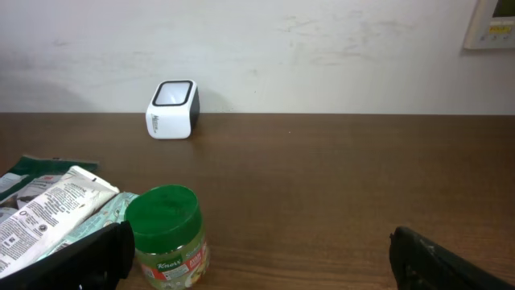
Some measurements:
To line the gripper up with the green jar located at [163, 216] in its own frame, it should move 8.1 cm left and 8.1 cm down.
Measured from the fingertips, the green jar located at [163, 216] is 15.8 cm away.
